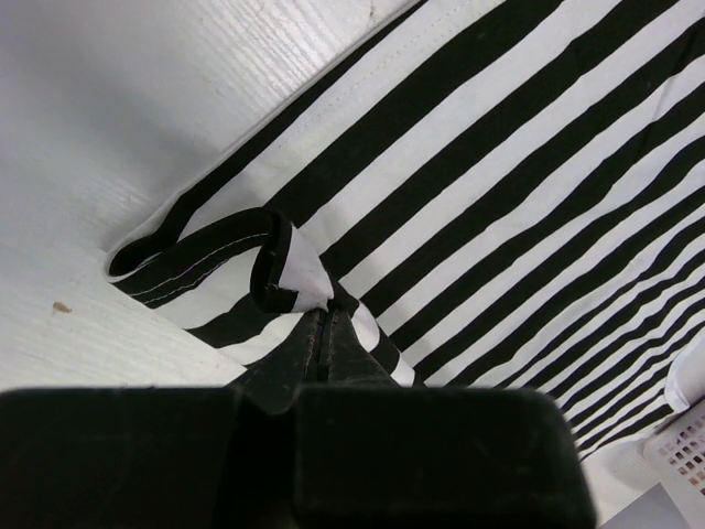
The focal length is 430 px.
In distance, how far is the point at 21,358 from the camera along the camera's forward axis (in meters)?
0.183

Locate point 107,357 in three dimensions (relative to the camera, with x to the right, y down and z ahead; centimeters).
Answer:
(-10.9, 4.1, 19.7)

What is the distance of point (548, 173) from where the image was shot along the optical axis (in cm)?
22.9

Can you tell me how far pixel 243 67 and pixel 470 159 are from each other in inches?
4.41

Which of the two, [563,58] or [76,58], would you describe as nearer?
[76,58]

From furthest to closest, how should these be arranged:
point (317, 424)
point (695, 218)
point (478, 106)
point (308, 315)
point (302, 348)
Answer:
point (695, 218)
point (478, 106)
point (308, 315)
point (302, 348)
point (317, 424)

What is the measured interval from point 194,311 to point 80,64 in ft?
0.346

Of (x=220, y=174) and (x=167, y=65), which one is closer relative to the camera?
(x=167, y=65)

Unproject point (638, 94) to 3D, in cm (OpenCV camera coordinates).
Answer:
(15.2, -9.0, 22.1)

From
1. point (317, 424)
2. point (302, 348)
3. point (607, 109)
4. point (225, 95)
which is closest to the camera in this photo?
point (317, 424)

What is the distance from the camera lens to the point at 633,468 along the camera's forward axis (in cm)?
57.8

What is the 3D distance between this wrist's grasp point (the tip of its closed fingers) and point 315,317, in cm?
2.0

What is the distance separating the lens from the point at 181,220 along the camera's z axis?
17.4 cm

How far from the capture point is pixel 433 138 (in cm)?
19.3

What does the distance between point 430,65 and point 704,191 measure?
0.238 metres

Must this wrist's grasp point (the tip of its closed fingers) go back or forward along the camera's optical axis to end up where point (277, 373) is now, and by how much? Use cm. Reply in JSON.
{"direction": "back", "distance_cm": 6.2}

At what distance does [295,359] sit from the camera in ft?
0.315

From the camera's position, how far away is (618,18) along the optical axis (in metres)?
0.193

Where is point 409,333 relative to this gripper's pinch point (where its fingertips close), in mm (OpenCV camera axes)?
(44, 22, 111)

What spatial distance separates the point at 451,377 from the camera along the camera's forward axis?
302 mm

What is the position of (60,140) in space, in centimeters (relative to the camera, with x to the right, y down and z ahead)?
(-9.6, -4.3, 14.5)

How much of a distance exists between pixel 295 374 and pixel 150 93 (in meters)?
0.115

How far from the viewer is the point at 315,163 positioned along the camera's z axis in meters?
0.181

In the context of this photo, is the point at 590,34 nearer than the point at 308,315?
No

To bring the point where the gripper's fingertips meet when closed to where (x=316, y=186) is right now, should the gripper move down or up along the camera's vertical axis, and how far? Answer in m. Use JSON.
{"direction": "up", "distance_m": 0.052}

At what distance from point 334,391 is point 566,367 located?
1.234 feet

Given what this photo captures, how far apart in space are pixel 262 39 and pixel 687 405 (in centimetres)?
61.3
